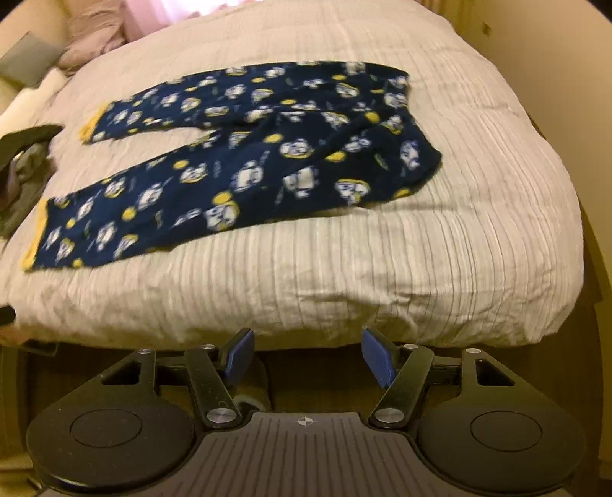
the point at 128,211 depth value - 44.2 cm
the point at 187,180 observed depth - 44.9 cm
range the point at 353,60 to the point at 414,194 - 43.8 cm
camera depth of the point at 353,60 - 55.8 cm
